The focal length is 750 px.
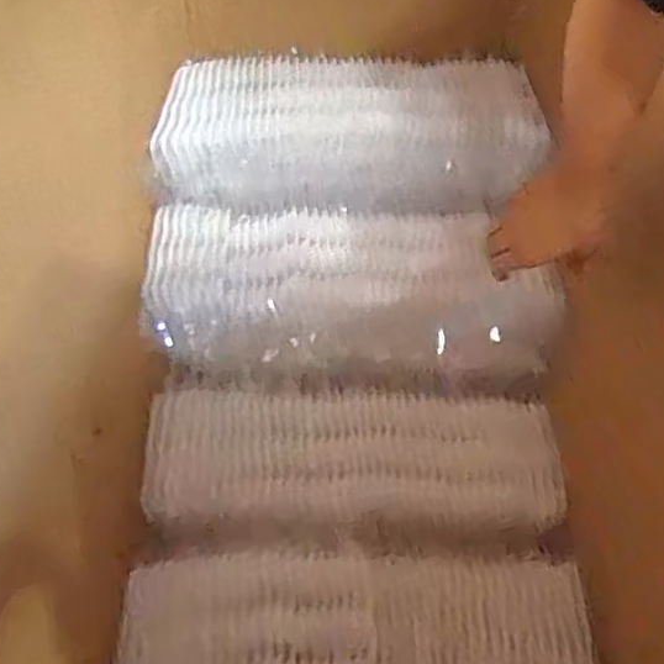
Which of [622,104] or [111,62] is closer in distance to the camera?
[622,104]

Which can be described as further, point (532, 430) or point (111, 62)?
point (532, 430)

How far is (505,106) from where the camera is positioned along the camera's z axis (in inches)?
30.81

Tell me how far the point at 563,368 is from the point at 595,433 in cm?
7.0

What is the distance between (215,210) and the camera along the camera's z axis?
0.81 meters

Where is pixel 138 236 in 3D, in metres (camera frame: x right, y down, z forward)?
(-0.201, -0.106, 0.802)

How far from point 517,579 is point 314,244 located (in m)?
0.37

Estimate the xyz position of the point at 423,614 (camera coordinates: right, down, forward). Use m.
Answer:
(0.083, 0.236, 0.713)

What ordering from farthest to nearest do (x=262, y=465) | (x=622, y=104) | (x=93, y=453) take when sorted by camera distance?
(x=262, y=465) → (x=93, y=453) → (x=622, y=104)

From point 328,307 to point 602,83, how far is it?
15.57 inches

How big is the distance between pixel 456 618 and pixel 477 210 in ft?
1.31

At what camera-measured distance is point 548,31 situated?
2.836 feet

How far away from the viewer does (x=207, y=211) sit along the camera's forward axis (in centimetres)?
81.4

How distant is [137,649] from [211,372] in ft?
0.83

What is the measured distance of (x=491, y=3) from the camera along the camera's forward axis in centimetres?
84.6

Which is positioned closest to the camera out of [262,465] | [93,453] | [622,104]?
[622,104]

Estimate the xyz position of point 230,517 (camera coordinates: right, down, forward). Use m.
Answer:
(-0.090, 0.161, 0.744)

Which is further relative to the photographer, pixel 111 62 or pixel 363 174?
pixel 363 174

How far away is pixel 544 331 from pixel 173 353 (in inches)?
14.89

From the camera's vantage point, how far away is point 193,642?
693mm

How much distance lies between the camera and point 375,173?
2.662ft

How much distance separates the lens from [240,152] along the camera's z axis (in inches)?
30.83

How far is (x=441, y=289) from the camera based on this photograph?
79.7cm
